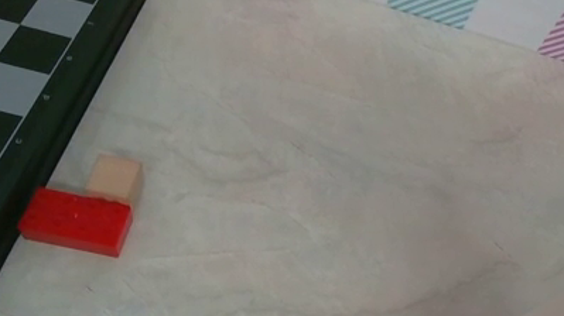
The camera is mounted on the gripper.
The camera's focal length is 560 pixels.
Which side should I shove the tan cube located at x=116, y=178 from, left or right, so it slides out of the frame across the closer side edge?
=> Right.
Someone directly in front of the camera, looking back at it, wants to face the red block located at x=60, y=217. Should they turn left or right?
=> Right.
